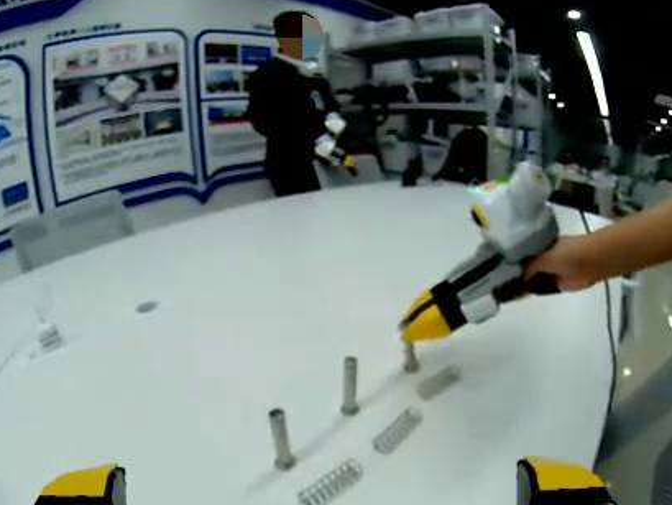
distance camera point column 457, row 89
I need it in inches.
Answer: 95.9
Is the camera closer to point column 204, row 117 than to point column 55, row 142? True or false?
Answer: false
Depth reading at point column 365, row 410, in inches?
Answer: 11.7
How far does the camera sit from point column 562, row 431, in inches?
Answer: 9.7
please estimate depth for point column 291, row 471
I need it in inches.
Answer: 9.1
